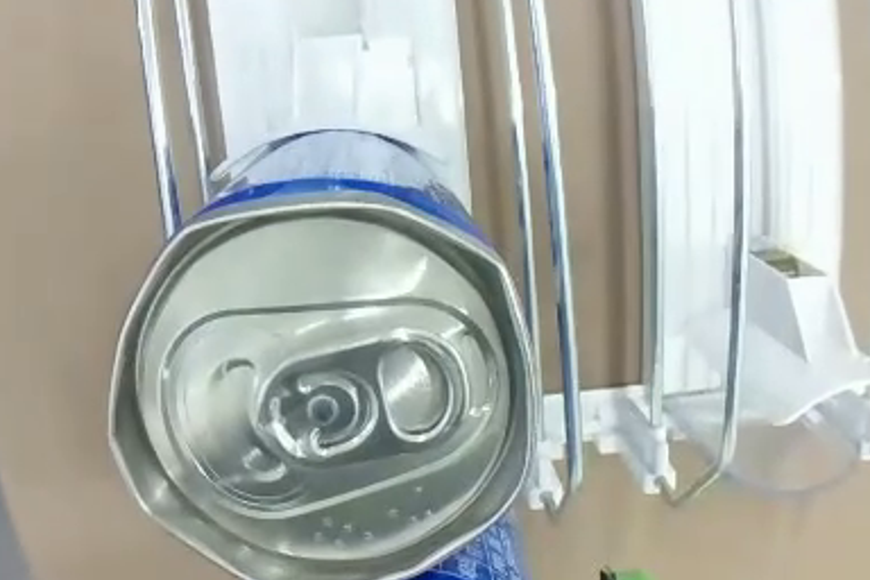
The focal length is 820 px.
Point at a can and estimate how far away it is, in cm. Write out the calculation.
Pixel: (325, 386)
Edge pixels: (137, 495), (492, 252)
Apparent size = sqrt((492 - 137)**2 + (495 - 252)**2) = 430 px
Real size ~ 5.2 cm
Depth = focal length * real size / apparent size = 820 * 5.2 / 430 = 9.9 cm
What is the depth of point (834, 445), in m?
0.251
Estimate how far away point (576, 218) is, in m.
0.226
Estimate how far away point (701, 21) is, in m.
0.202
